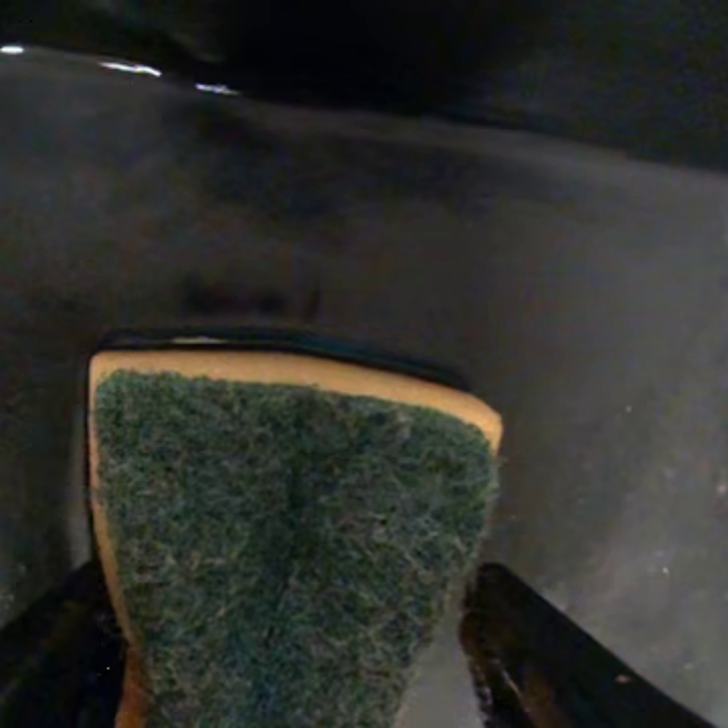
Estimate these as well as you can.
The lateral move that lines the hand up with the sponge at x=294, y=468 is 0.1 centimetres to the right.
